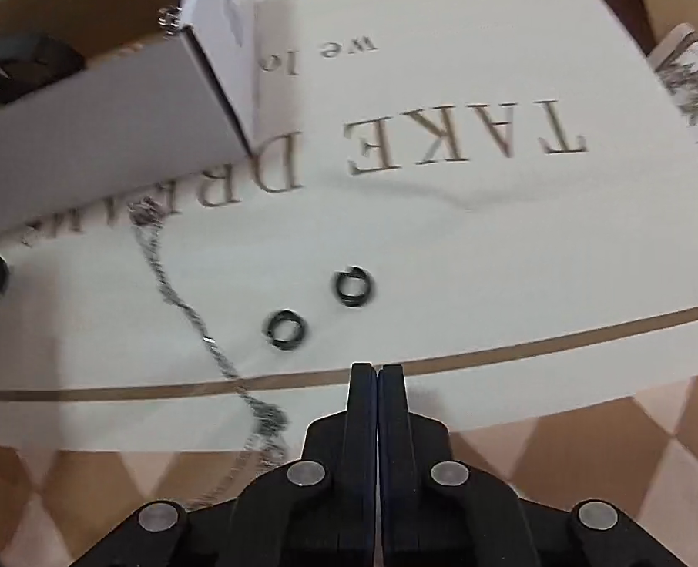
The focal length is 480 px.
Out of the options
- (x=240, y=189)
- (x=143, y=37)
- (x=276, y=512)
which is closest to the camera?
(x=276, y=512)

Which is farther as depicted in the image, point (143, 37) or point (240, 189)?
point (143, 37)

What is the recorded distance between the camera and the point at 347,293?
0.538ft

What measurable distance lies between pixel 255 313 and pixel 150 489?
7.7 cm

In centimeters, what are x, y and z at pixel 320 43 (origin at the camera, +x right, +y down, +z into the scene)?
(-1.5, -11.6, 21.1)

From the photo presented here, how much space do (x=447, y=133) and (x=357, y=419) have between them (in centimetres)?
13.1

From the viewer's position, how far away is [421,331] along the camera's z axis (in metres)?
0.156

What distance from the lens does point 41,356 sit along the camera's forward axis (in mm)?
174

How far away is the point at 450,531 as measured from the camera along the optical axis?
64 millimetres

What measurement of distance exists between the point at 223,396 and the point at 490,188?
12.2 centimetres

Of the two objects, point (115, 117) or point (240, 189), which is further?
point (240, 189)

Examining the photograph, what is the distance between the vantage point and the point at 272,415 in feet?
0.503

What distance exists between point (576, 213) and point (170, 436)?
169 mm

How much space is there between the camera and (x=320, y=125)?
0.191 meters

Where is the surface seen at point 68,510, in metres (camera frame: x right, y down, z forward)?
(-0.112, 0.091, 0.150)

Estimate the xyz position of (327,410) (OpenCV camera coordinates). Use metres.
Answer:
(-0.007, 0.041, 0.151)

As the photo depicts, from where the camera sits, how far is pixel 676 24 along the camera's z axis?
464 mm

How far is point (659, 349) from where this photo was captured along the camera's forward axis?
5.48 inches

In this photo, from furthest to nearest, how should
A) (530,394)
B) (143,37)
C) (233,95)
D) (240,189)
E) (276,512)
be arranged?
(143,37) > (240,189) > (233,95) > (530,394) > (276,512)

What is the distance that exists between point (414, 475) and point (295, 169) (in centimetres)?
13.9

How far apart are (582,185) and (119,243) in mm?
191

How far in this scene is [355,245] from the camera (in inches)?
6.69

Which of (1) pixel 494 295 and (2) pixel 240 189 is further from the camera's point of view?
(2) pixel 240 189
